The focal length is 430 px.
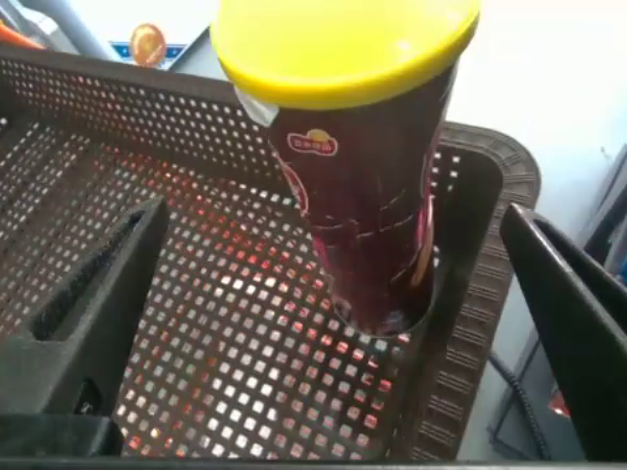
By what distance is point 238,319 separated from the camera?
327 millimetres

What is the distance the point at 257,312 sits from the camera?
0.325 meters

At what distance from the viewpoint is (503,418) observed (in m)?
0.884

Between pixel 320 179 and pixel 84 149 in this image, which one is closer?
pixel 320 179

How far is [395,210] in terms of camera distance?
0.489 feet

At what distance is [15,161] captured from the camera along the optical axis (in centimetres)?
46.0

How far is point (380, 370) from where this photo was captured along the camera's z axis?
11.22 inches

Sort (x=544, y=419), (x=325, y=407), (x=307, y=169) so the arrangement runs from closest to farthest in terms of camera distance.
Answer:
(x=307, y=169), (x=325, y=407), (x=544, y=419)

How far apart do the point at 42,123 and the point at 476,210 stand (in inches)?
18.11

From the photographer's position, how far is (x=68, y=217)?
40.5 centimetres

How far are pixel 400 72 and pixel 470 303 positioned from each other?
0.151 meters

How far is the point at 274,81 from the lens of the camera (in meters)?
0.105

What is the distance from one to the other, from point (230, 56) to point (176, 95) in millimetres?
263

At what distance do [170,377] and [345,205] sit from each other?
237mm

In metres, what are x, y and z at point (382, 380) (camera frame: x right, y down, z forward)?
(0.045, 0.096, 0.282)

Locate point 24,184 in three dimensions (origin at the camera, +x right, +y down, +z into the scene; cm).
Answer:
(-30.3, -5.3, 43.9)

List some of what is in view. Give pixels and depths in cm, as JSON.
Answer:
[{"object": "can", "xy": [366, 170], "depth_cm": 12.7}]

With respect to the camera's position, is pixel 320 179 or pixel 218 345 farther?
pixel 218 345
